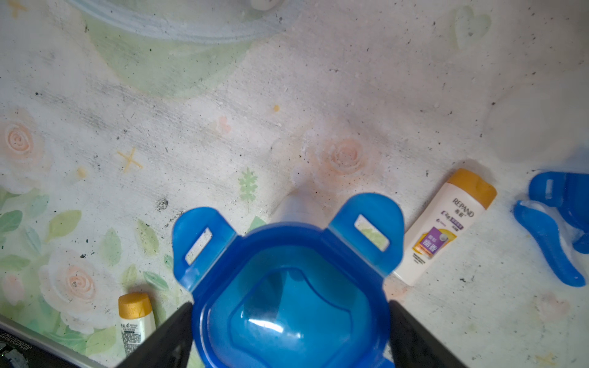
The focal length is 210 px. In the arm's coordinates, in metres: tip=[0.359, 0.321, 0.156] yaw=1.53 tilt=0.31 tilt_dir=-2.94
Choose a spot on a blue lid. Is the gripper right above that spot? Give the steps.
Blue lid: at (287, 286)
Where the gripper would land: (290, 309)
Error right in the image ≈ -0.001 m
Error up in the image ≈ 0.016 m
Image right, in the arm's axes = (cos(yaw), sin(yaw)) = (cos(1.53), sin(1.53)) = (0.041, 0.999)
Image up, in the arm's axes = (-sin(yaw), cos(yaw)) = (-0.999, 0.041)
Move = error right × image right + error up × image up = -0.001 × (0.041, 0.999) + 0.016 × (-0.999, 0.041) = (-0.016, 0.000) m
Goal = tip + move = (0.359, 0.321) + (-0.016, 0.000) = (0.343, 0.321) m
Distance to move = √((-0.016)² + 0.000²) = 0.016 m
Lined up (within 0.02 m)? 0.016 < 0.02, so yes
